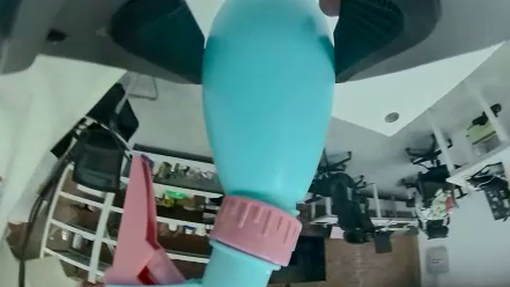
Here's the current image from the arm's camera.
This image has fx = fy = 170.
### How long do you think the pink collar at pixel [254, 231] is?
3.1 cm

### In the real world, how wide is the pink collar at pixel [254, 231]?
1.8 cm

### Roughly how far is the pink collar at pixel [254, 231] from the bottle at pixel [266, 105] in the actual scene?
4.4 cm

